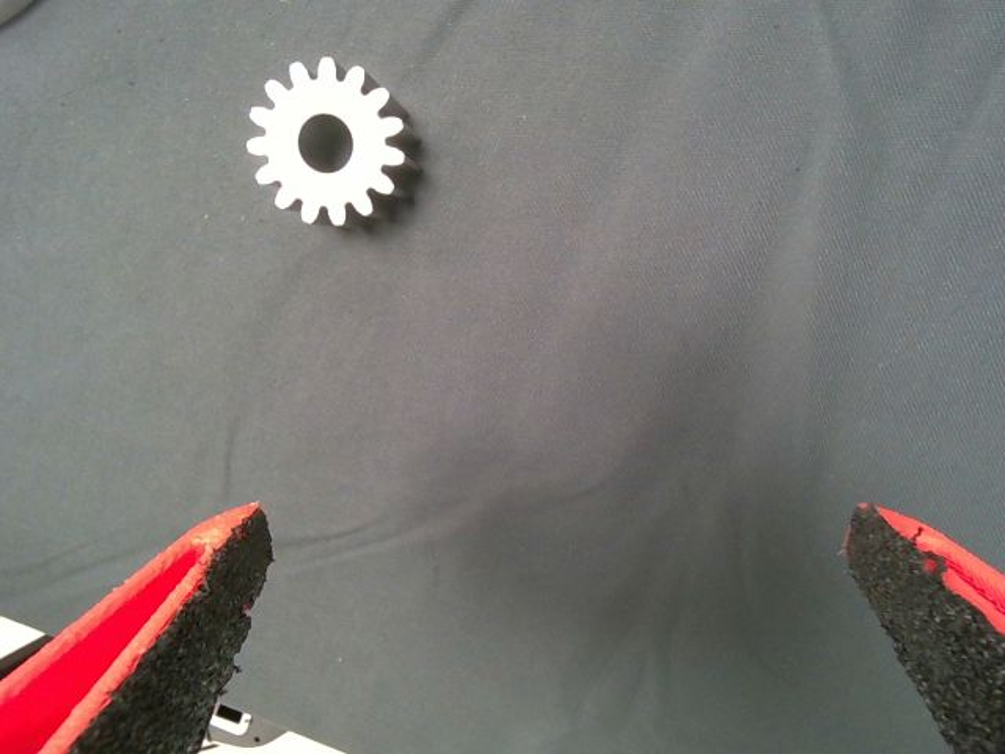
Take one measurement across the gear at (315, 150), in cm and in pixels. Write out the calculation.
Real size ≈ 3.8 cm
Opposite edges: (272, 183), (389, 97)
Size in the image = √((389 − 272)² + (183 − 97)²) = 145 px
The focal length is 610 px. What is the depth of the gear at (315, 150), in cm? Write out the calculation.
Depth = focal length × real size ÷ size in the image = 610 × 3.8 ÷ 145 = 16.0 cm
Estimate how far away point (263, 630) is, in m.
0.216
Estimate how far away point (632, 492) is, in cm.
19.9
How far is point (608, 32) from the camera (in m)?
0.169
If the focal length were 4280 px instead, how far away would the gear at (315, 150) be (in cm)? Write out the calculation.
Depth = focal length × real size ÷ size in the image = 4280 × 3.8 ÷ 145 = 112.2 cm
